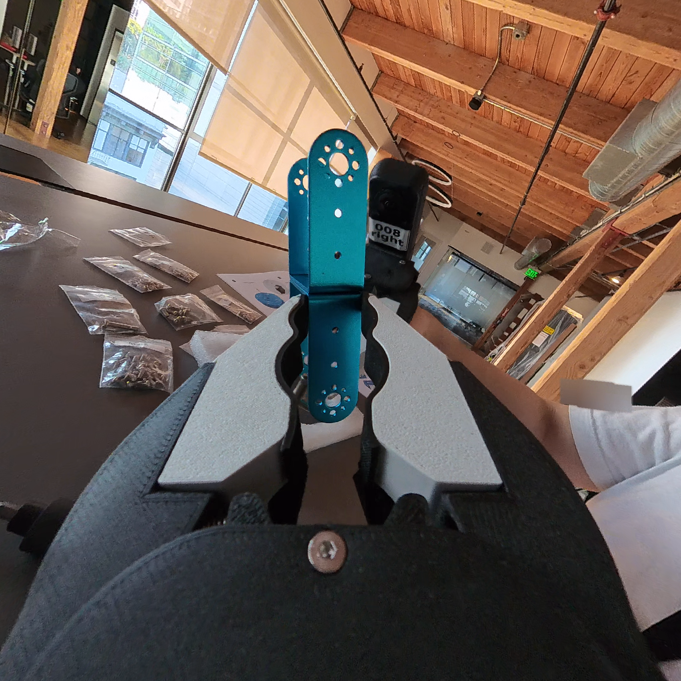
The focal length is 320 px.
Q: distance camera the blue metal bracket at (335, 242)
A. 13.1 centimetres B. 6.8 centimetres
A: A
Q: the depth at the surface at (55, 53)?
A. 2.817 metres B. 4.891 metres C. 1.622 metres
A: A
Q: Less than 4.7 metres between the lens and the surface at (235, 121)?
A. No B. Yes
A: B
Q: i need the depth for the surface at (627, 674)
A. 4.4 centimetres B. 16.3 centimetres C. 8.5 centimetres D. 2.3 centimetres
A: A
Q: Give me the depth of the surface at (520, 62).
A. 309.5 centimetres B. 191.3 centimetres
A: A
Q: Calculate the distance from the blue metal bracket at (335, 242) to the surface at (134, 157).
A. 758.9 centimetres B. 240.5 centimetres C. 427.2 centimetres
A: C
